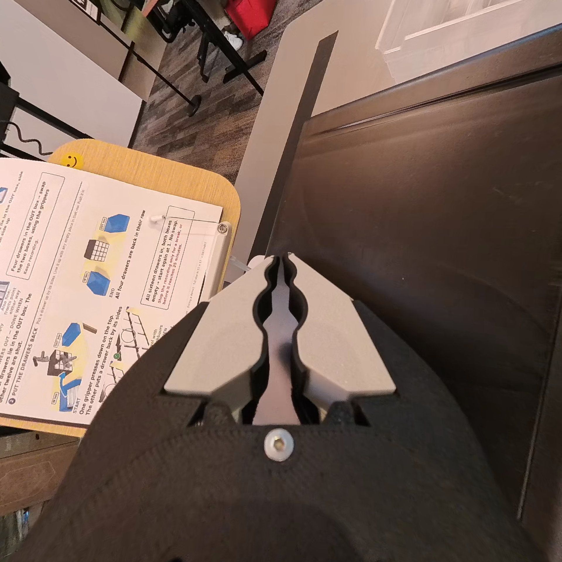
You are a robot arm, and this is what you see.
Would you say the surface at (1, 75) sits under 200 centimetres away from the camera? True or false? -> True
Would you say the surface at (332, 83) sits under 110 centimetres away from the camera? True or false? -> True
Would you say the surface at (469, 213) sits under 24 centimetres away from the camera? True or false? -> True
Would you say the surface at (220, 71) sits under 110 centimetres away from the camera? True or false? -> False
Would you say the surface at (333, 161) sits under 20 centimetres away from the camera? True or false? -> True
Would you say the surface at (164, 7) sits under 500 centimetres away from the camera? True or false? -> True
